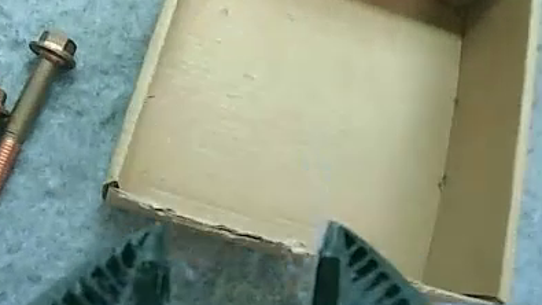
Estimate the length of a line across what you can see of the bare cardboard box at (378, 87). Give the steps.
True size ≈ 15.0 cm
Endpoints: (158, 19), (529, 134)
Apparent size = √((529 − 158)² + (134 − 19)²) = 388 px
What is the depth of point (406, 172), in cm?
28.2
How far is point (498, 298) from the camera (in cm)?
22.4
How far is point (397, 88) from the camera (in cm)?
29.2
